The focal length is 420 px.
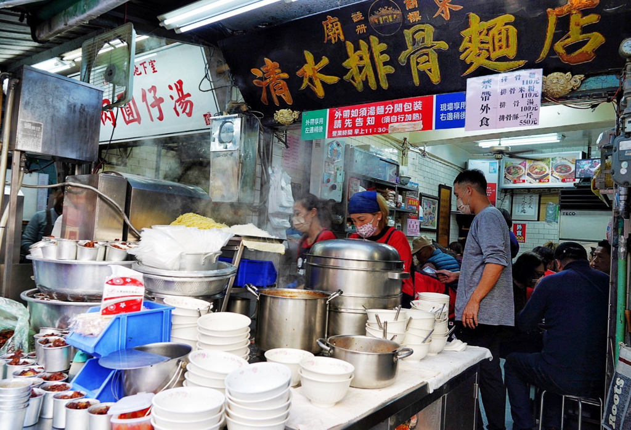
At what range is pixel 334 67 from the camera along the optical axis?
4.34 metres

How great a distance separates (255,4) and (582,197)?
789 centimetres

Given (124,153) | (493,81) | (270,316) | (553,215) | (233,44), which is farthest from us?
(553,215)

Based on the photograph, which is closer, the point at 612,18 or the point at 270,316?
the point at 270,316

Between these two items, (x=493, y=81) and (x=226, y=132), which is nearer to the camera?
(x=493, y=81)

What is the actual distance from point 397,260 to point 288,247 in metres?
3.12

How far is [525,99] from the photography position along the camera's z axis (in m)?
3.53

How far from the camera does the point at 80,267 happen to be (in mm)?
2119

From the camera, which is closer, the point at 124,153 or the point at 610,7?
the point at 610,7

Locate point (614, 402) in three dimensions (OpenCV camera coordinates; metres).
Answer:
(1.82, 1.14, 2.56)

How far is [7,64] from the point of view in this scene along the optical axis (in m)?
7.38

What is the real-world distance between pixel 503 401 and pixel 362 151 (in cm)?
438

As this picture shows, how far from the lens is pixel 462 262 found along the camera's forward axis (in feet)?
11.4

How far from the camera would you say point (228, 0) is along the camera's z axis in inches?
138

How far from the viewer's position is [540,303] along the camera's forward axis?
3.56 metres

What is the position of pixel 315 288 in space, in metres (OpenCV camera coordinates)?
(0.00, 0.44, 2.51)

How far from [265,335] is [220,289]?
0.38 metres

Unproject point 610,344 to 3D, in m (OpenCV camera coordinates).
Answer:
(2.17, 0.95, 3.10)

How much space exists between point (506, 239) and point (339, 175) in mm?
3175

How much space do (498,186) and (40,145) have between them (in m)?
10.4

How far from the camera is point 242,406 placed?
132 cm

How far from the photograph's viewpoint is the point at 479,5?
3.46 meters

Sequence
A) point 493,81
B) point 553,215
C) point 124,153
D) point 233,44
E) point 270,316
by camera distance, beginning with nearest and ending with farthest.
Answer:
point 270,316 < point 493,81 < point 233,44 < point 124,153 < point 553,215
